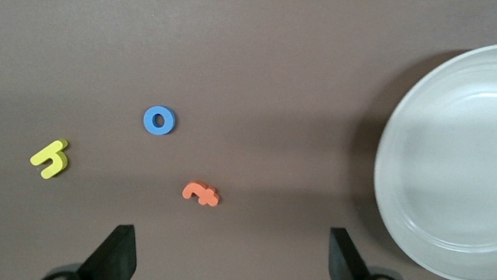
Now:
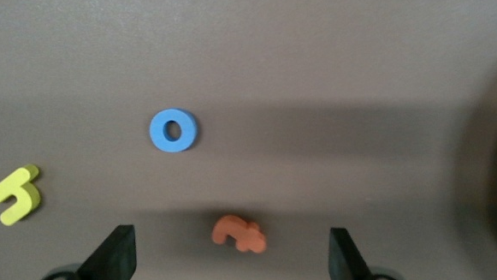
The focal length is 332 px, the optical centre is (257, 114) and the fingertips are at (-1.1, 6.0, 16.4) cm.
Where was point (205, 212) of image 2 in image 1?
[179, 176]
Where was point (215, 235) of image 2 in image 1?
[185, 193]
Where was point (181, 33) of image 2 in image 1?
[167, 50]
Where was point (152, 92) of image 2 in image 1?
[146, 94]
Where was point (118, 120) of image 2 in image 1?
[122, 111]
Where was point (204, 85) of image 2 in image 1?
[181, 90]
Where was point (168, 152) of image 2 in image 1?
[155, 135]
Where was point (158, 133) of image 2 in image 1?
[149, 121]
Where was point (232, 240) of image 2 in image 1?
[196, 196]
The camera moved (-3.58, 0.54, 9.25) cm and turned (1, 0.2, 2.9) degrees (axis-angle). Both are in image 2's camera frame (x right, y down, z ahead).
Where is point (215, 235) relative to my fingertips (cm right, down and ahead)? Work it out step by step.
In image 1: (185, 193)
Lens distortion: small
Without the rotation = (185, 193) rotated by (-1, -0.2, -2.9) degrees = (188, 203)
Parallax in y = 203 - 235 = -32 px
Pixels from centre = 203 - 114 = 89 px
Depth = (focal length * move down - pixels from centre * move ahead) / parallax = (332 * 0.54 - 89 * 9.25) / (-32) = (179.28 - 823.25) / (-32) = -643.97 / (-32) = 20.1 cm
Right of the camera = (x - centre x) * depth / focal length = (215 - 257) * 20.1 / 332 = -2.5 cm
Down from the camera = (y - centre y) * depth / focal length = (235 - 114) * 20.1 / 332 = 7.3 cm
Offset = (right, down, depth) - fingertips = (-2.5, 7.3, 20.1) - (-1.1, 6.0, 16.4) = (-1.4, 1.3, 3.7) cm
Is that point where the fingertips would close? no
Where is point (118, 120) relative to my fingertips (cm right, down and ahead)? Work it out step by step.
In image 1: (122, 111)
Lens distortion: small
Without the rotation = (122, 111) rotated by (-1, -0.2, -2.9) degrees = (121, 124)
Parallax in y = 124 - 120 = 4 px, too small to triangulate
Estimated depth ~ 19.1 cm
Right of the camera = (x - centre x) * depth / focal length = (118 - 257) * 19.1 / 332 = -8.0 cm
Down from the camera = (y - centre y) * depth / focal length = (120 - 114) * 19.1 / 332 = 0.3 cm
Offset = (right, down, depth) - fingertips = (-8.0, 0.3, 19.1) - (-1.1, 6.0, 16.4) = (-6.9, -5.7, 2.7) cm
Is that point where the fingertips would close? no
